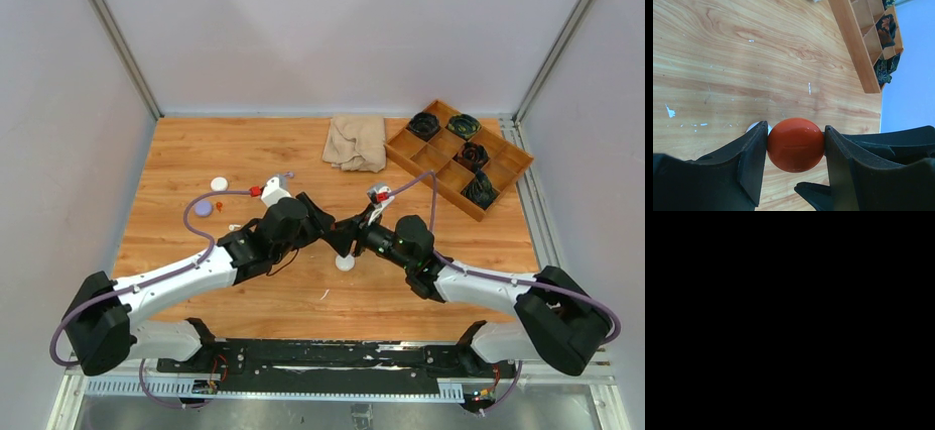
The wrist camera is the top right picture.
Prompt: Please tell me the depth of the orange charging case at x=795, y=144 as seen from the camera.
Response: About 13.4 centimeters.

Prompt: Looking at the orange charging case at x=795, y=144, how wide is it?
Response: About 4.6 centimeters.

